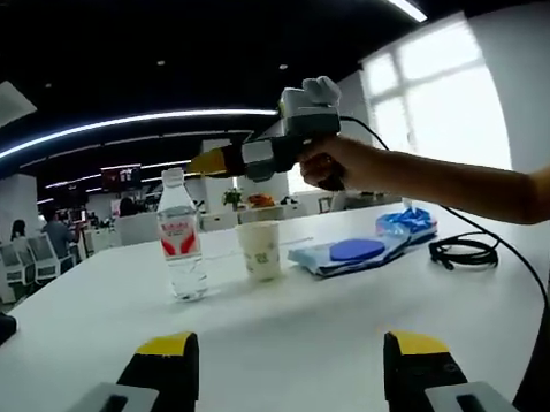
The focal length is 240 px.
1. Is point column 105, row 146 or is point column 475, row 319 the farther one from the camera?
Point column 105, row 146, by depth.
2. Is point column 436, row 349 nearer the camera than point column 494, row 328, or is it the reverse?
The closer one is point column 436, row 349.
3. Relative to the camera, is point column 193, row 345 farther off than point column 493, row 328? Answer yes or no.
no
